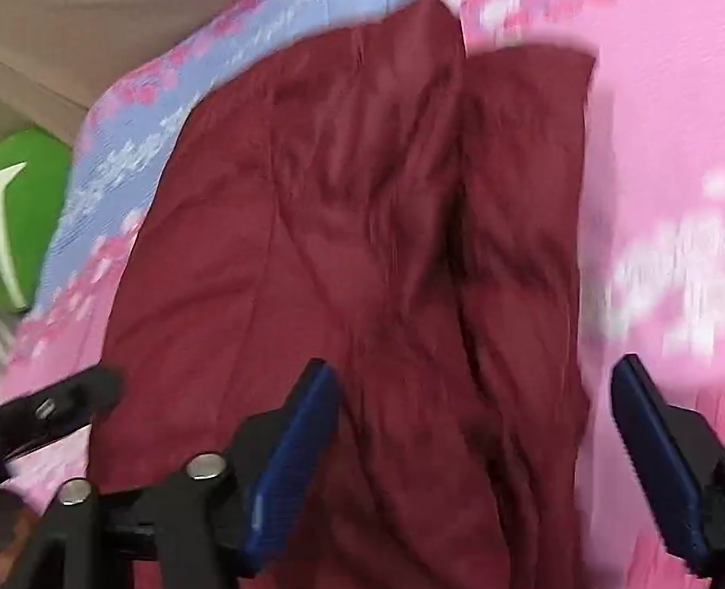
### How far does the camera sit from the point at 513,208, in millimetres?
179 mm

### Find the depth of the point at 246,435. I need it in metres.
0.093 m

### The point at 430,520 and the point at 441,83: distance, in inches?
7.0 in

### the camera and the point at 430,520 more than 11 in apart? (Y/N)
N

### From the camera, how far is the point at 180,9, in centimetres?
59.1 cm

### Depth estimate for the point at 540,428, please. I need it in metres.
0.156 m

